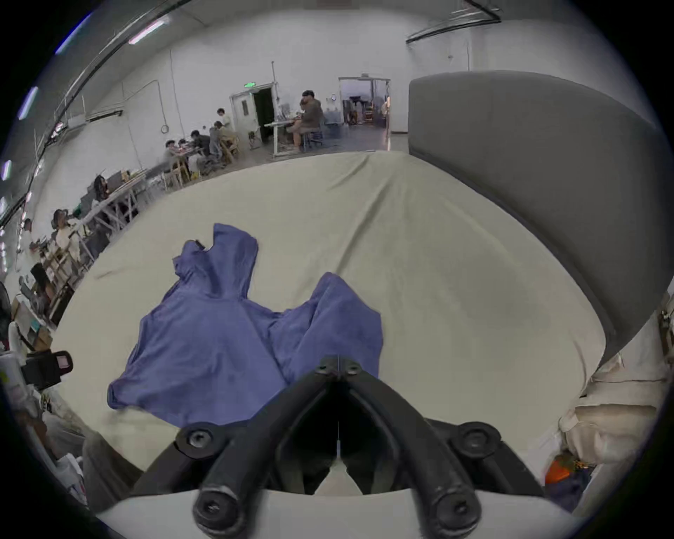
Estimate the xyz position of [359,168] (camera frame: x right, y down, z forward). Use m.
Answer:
(0.104, -0.453, 0.819)

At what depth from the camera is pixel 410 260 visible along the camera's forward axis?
365mm

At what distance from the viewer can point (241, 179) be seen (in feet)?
3.037

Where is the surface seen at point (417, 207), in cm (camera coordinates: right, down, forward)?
(23.0, -17.5, 52.0)

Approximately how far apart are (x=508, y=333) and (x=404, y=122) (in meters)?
7.836

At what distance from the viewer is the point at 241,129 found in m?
4.966

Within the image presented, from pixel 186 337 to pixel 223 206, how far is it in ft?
1.832

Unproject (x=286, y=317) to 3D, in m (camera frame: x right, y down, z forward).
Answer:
(-0.075, 0.071, 0.288)

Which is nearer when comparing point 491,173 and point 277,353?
point 277,353

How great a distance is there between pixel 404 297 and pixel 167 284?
51.7 centimetres

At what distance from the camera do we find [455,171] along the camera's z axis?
73.5cm

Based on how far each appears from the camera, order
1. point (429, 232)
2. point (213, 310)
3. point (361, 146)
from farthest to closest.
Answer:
point (361, 146), point (429, 232), point (213, 310)

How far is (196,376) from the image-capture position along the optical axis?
217 millimetres

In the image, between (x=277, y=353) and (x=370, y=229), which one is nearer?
(x=277, y=353)

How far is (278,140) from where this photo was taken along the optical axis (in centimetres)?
356.0

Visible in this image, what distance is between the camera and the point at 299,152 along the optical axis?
3.677 m

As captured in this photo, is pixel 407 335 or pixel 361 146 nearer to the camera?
pixel 407 335

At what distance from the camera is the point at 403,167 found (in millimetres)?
820

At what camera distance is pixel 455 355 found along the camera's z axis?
225 millimetres

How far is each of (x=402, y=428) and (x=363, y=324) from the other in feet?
0.611

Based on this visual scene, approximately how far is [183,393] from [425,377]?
0.336 metres

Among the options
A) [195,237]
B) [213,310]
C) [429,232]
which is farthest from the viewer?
[195,237]

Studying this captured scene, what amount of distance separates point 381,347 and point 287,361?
0.409ft
